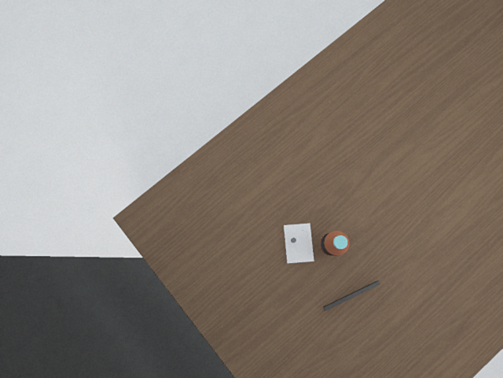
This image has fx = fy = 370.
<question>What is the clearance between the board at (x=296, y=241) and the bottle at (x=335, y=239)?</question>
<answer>0.019m.</answer>
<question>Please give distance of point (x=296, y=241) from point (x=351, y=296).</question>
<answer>0.193m.</answer>
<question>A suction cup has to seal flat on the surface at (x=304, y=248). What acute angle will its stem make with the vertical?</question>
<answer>0 deg.</answer>
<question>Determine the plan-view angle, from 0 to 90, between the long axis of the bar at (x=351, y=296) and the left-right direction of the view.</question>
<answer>25 deg.</answer>
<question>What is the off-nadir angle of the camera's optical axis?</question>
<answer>11 deg.</answer>
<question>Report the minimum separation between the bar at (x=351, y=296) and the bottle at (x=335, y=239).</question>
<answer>0.104m.</answer>
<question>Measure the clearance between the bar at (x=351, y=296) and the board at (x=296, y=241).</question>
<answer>0.112m.</answer>
